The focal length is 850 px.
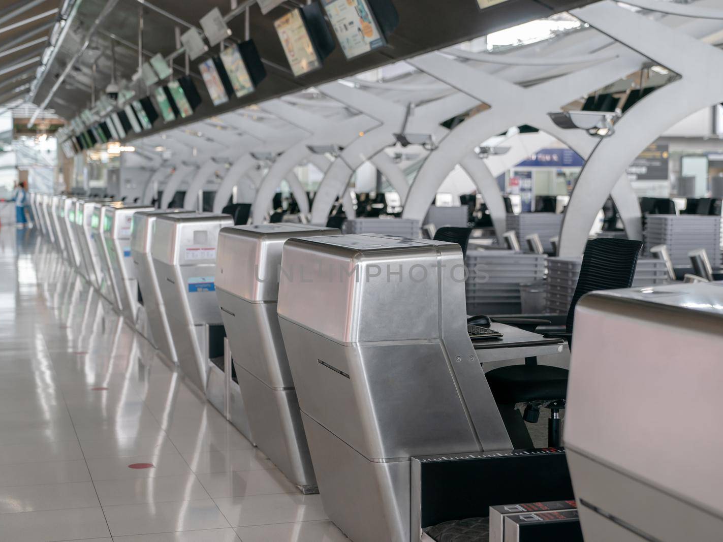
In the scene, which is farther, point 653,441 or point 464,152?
point 464,152

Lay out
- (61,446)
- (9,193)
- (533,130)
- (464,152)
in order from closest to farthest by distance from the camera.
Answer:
(61,446) < (464,152) < (533,130) < (9,193)

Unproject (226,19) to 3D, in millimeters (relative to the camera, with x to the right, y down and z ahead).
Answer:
(-1393, -2593, 8795)

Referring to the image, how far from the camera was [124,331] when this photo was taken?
890cm

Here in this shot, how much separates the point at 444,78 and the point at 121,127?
11.8 meters

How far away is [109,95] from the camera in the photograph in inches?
589

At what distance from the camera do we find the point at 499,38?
75.6 feet

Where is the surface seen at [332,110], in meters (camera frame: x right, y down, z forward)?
(-0.77, -4.19, 22.32)

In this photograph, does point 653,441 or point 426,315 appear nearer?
point 653,441

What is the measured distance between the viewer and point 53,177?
158ft

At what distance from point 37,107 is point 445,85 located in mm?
25175

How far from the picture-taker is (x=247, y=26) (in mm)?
8590

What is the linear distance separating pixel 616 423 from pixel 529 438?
80.2 inches

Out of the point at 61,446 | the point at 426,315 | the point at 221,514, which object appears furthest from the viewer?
the point at 61,446

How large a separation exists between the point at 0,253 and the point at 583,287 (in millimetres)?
16564

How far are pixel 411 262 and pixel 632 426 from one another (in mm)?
1384

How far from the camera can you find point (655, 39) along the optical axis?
7.26 meters

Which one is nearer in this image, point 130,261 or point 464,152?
point 130,261

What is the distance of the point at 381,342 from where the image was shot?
9.68 ft

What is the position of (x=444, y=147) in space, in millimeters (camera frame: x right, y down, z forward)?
(1093, -1620, 11162)

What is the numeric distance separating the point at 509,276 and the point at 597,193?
56.9 inches

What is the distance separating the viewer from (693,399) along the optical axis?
1588 millimetres

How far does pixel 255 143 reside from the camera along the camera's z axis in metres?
21.5
